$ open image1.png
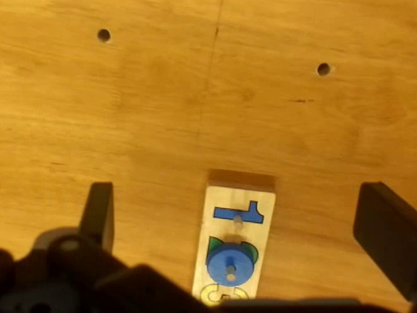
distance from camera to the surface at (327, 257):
39.1 cm
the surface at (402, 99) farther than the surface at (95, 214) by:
21.6 cm
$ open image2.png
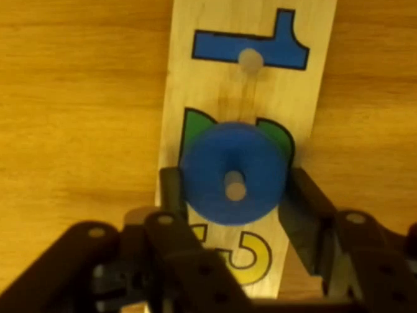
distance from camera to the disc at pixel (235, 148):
16.1 cm
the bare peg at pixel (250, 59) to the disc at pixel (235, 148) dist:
3.3 cm
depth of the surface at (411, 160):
18.6 cm
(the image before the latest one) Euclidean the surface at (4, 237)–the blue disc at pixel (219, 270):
19.1 cm
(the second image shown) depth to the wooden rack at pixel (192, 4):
15.9 cm
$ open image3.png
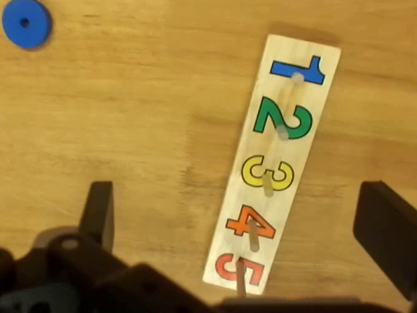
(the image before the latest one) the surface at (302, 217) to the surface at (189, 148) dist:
4.5 cm
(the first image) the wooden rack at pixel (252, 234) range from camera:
37.3 cm
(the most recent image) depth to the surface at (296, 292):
41.9 cm
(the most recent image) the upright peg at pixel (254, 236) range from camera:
39.6 cm
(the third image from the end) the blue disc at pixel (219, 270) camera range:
37.5 cm
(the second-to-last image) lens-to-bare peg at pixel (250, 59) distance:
16.5 cm
